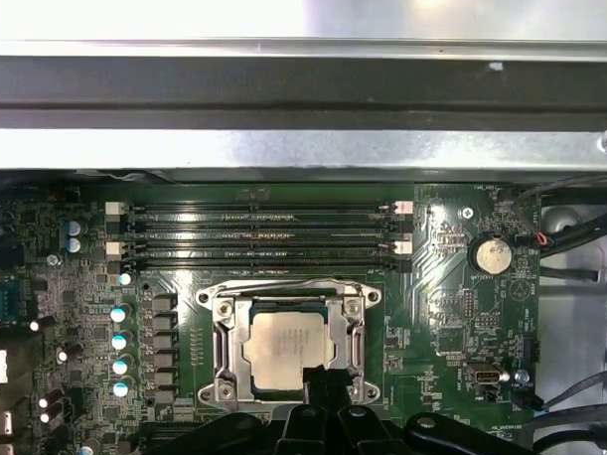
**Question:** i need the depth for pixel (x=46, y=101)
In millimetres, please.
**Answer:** 67mm.

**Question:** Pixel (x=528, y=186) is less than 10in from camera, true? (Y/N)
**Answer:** Y.

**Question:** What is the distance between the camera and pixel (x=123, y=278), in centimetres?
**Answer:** 21.1cm.

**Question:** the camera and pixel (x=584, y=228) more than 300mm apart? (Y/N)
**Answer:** N.

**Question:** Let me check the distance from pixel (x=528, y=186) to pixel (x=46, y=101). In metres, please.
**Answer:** 0.226m.

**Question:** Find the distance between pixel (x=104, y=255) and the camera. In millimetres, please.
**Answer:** 217mm.

